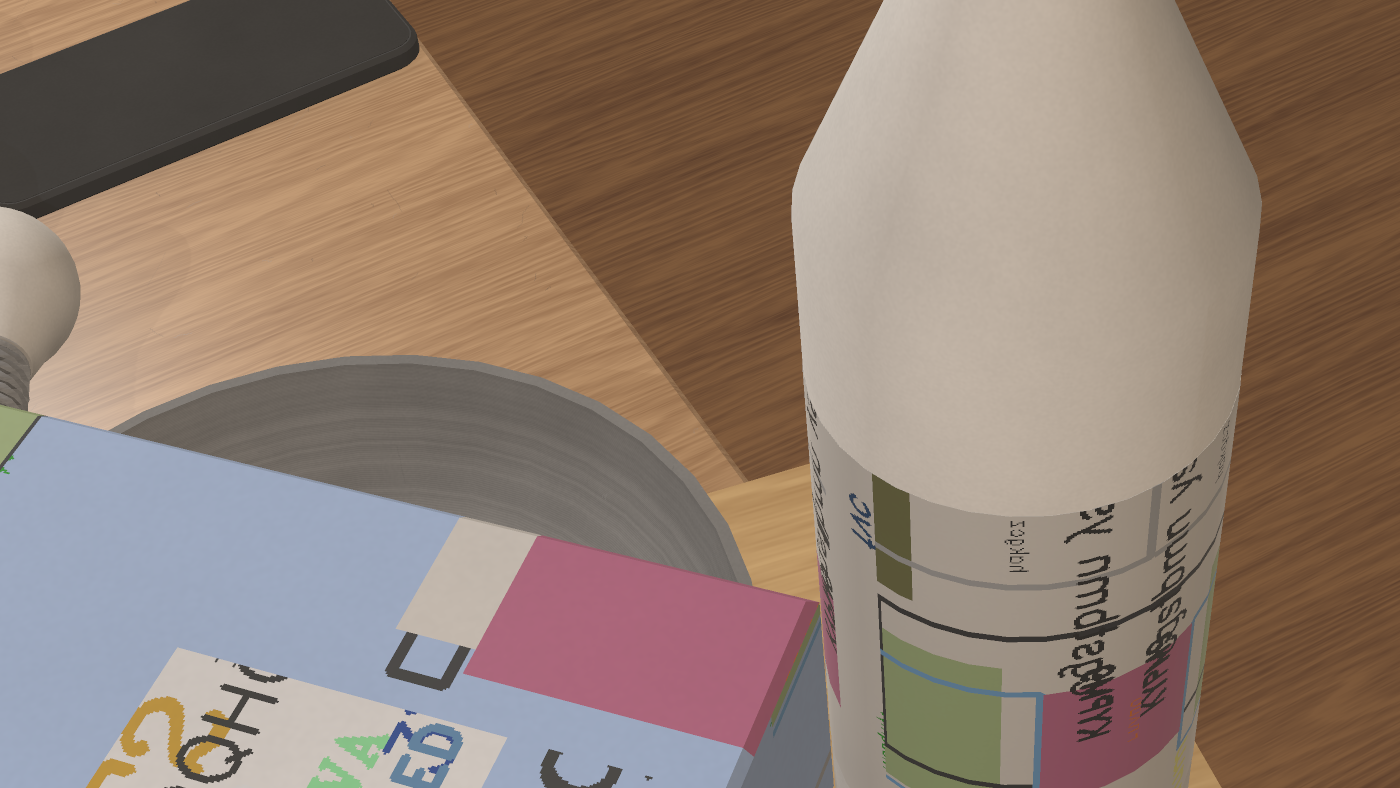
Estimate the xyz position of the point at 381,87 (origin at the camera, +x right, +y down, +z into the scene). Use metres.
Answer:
(-0.102, -0.098, 0.704)

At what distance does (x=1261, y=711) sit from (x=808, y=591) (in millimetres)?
1051

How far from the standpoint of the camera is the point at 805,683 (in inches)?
6.73

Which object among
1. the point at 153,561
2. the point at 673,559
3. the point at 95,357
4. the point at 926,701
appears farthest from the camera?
the point at 95,357

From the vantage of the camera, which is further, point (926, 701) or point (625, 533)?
point (625, 533)

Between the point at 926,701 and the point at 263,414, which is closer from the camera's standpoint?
the point at 926,701

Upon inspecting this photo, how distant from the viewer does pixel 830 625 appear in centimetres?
42.4

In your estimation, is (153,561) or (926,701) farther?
(926,701)

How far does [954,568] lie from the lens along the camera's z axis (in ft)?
1.226

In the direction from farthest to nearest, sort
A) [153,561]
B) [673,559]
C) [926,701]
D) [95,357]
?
[95,357] > [673,559] > [926,701] > [153,561]

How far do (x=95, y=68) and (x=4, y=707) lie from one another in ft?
1.884

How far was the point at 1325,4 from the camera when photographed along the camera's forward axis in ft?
6.725

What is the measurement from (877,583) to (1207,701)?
1.194m

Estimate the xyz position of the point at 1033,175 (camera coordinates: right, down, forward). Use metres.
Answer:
(0.049, -0.032, 0.323)

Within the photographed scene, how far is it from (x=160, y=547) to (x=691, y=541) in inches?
13.04

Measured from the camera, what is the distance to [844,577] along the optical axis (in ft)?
1.317

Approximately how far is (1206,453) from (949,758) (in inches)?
3.32

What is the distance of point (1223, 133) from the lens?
0.341 m

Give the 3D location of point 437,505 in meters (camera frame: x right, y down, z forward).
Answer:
(-0.065, 0.028, 0.548)

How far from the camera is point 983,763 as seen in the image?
1.354 ft

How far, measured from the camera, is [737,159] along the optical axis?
77.57 inches

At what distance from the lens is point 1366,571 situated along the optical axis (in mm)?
1592

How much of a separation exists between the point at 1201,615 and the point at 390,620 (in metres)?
0.265
